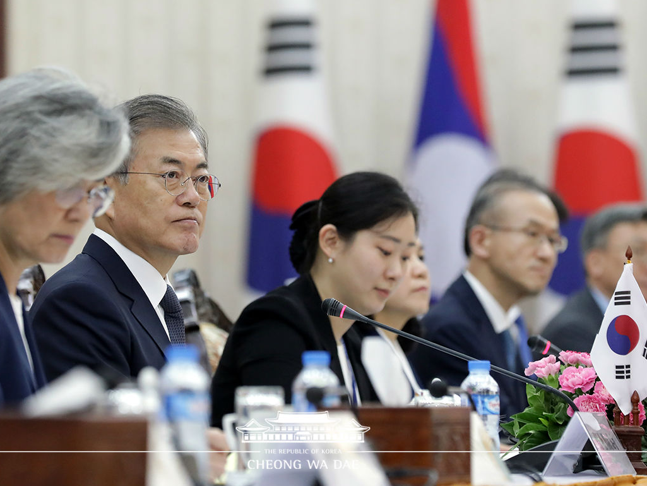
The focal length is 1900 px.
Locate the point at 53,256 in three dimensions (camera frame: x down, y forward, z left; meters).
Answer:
(0.02, 3.07, 0.44)

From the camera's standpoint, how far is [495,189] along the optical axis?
25.9 ft

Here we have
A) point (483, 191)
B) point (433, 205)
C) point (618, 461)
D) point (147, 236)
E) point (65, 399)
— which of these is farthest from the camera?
point (433, 205)

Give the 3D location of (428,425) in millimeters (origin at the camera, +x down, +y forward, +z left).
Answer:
(271, 2830, -156)

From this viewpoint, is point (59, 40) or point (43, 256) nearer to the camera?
point (43, 256)

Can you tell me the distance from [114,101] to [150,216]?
1299mm

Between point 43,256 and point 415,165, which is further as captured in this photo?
point 415,165

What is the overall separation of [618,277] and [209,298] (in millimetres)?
2472

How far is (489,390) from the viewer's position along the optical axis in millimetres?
4438

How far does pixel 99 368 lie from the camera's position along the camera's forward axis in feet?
12.2

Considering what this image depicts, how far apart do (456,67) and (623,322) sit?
6718 millimetres

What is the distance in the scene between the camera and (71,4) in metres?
11.5

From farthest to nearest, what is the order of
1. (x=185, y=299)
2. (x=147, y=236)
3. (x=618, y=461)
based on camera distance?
1. (x=185, y=299)
2. (x=147, y=236)
3. (x=618, y=461)

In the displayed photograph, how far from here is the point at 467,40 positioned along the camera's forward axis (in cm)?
1084

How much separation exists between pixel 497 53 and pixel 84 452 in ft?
32.4

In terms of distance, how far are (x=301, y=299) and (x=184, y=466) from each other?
2419 millimetres

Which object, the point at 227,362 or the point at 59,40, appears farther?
the point at 59,40

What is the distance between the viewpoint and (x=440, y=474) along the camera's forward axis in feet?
9.20

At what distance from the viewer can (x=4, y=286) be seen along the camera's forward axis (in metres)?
3.08

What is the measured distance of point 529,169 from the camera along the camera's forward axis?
11.7 m

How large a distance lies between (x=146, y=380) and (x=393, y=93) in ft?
31.3

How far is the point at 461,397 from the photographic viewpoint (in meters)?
4.03

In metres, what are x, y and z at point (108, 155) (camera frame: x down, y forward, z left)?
(-0.14, 3.00, 0.34)
